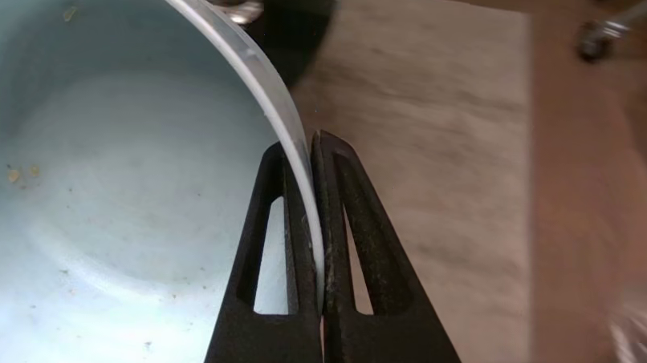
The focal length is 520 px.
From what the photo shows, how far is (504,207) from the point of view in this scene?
1067 millimetres

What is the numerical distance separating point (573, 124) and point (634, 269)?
382mm

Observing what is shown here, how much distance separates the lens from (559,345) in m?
0.882

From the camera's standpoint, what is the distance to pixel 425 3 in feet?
5.079

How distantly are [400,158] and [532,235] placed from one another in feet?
0.963

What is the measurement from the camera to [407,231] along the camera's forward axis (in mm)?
1000

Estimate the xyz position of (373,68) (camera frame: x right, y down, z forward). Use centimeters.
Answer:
(12.0, -28.6, 132.1)

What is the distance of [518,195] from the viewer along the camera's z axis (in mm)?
1091

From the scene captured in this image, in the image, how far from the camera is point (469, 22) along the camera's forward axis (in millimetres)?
1497

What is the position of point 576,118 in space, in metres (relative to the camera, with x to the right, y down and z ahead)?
(0.582, -0.149, 1.271)

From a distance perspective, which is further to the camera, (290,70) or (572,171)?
(572,171)

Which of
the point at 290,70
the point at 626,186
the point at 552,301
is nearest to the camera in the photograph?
the point at 290,70

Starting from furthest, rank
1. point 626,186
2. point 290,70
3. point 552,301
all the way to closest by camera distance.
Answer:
point 626,186 > point 552,301 > point 290,70

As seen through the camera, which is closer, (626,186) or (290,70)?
(290,70)

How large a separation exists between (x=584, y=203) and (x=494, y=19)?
65.2 cm

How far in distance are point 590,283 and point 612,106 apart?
21.11 inches

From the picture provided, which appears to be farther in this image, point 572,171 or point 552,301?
point 572,171

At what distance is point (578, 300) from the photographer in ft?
3.112

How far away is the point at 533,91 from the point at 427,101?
0.893 feet

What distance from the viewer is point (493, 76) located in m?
1.340

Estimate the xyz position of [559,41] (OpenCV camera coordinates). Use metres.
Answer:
(0.635, -0.384, 1.476)

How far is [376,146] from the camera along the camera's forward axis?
1.142 meters

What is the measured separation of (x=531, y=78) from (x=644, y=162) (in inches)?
12.48
